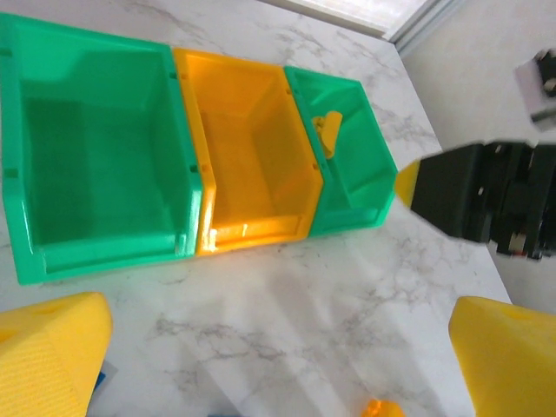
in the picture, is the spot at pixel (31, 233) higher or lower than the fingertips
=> higher
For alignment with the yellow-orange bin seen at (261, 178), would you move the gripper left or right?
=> left
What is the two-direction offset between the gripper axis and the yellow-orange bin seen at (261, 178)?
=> left by 2.3 cm / down by 9.0 cm
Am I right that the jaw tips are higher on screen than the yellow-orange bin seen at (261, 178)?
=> no
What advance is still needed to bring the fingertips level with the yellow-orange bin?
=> about 28.5 cm
